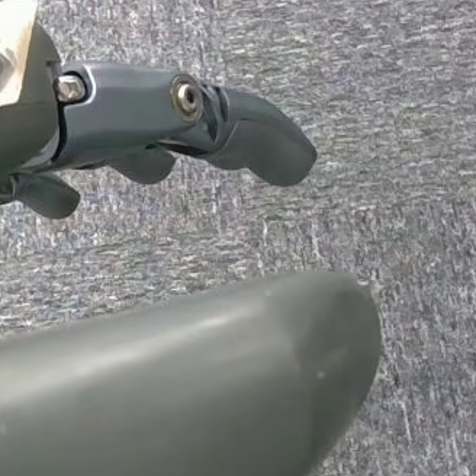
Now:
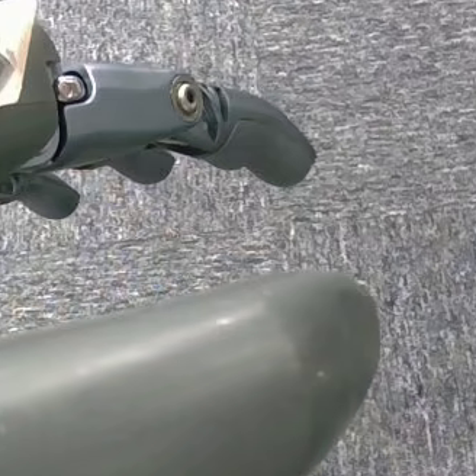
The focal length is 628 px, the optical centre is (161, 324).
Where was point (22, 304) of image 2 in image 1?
[1, 312]
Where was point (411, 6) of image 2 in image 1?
[371, 6]
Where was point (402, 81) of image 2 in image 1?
[366, 80]
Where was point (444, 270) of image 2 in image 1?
[415, 262]
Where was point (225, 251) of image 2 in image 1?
[200, 252]
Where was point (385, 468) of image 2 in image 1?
[366, 458]
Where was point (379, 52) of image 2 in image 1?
[342, 52]
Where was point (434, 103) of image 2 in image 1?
[398, 100]
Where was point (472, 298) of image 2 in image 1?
[442, 288]
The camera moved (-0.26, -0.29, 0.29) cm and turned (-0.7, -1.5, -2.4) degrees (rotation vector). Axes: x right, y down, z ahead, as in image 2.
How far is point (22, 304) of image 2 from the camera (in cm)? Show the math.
Same point in image 1: (1, 312)
Lens distortion: small
With the camera's turn undone = (1, 312) rotated by (0.7, 1.5, 2.4) degrees = (19, 298)
Parallax in y = 298 - 304 = -6 px, too small to triangulate
Depth by eye: about 32.1 cm
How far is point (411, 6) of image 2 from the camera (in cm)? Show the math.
Same point in image 1: (371, 6)
Lens distortion: small
With the camera's turn undone = (371, 6) rotated by (0.7, 1.5, 2.4) degrees = (404, 3)
Parallax in x = 404 - 411 = -7 px, too small to triangulate
Depth by eye: about 35.2 cm
